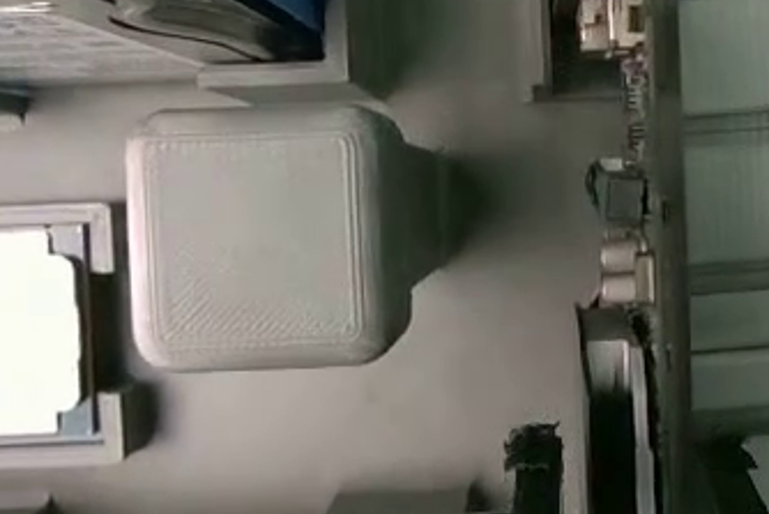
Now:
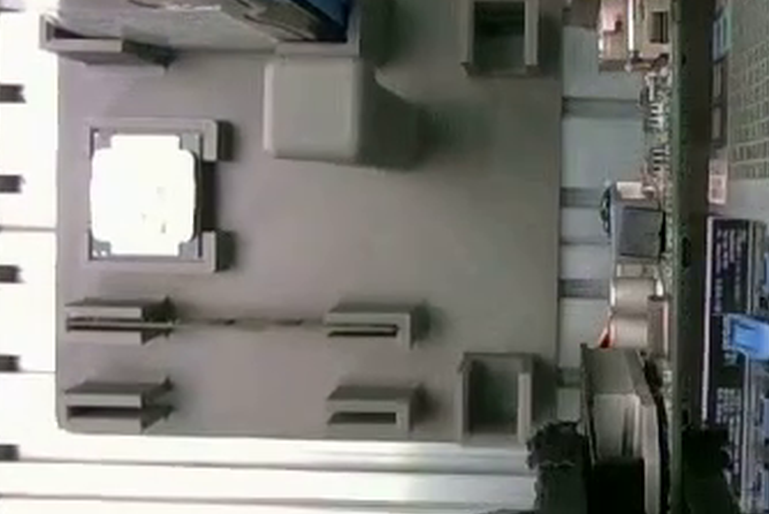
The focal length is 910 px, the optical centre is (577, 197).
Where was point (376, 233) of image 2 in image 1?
[393, 373]
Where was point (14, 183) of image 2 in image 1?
out of view
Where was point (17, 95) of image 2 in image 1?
out of view
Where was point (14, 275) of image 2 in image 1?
out of view
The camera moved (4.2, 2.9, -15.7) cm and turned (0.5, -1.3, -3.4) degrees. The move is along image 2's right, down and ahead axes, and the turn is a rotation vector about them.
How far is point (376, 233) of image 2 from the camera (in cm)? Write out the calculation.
Same point in image 1: (393, 373)
Lens distortion: small
Corrected for the turn = (393, 373) rotated by (-0.5, 1.3, 3.4) degrees = (404, 370)
Parallax in y = 370 - 233 = 137 px
Pixels from centre = 370 - 197 = 173 px
Depth = (focal length × move down - pixels from centre × move ahead) / parallax = (910 × 2.9 - 173 × (-15.7)) / 137 = (2639 - (-2716.1)) / 137 = 5355.1 / 137 = 39.1 cm
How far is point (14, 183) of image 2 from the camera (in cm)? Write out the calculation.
Same point in image 1: out of view, so can't triangulate
Depth by eye ≈ 39.9 cm
